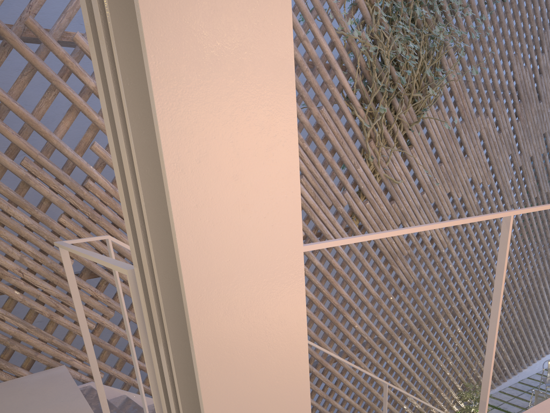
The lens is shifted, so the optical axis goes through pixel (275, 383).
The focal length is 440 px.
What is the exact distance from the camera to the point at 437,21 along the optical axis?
238 centimetres

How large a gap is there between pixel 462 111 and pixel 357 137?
3.24 ft

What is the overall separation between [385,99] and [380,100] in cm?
5

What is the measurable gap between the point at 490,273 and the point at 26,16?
3.39m

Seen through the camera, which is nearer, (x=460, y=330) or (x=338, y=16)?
(x=338, y=16)

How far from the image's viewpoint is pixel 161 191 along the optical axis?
48 centimetres

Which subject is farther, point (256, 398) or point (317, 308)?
point (317, 308)

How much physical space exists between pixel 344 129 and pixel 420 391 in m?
2.05

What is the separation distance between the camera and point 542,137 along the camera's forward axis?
3.54m

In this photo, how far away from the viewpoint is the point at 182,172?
407 millimetres

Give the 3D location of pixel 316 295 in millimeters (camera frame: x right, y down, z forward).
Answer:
(238, -507, 2525)

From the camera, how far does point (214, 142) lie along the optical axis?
0.41 metres

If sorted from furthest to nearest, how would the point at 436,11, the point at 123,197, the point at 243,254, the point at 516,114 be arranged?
the point at 516,114, the point at 436,11, the point at 123,197, the point at 243,254

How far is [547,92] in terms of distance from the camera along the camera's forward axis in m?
3.40

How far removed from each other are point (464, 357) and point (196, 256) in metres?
3.74

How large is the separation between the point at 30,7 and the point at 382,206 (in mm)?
1841

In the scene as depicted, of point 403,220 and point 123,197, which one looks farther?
point 403,220

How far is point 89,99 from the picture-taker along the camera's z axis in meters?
2.83

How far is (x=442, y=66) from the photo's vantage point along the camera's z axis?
2689 mm

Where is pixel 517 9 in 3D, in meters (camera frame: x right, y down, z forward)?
(1.58, -2.43, 2.87)

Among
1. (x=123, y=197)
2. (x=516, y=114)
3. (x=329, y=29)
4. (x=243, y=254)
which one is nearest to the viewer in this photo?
(x=243, y=254)

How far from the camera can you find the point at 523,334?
4386 mm

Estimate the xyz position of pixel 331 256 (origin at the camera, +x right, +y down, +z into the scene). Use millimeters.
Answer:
(309, -705, 2432)
